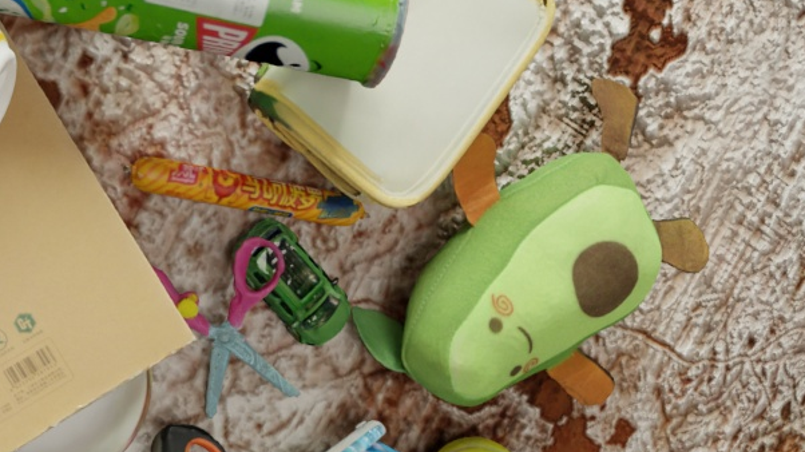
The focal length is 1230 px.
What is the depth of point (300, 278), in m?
0.73
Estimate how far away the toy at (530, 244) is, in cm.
78.8
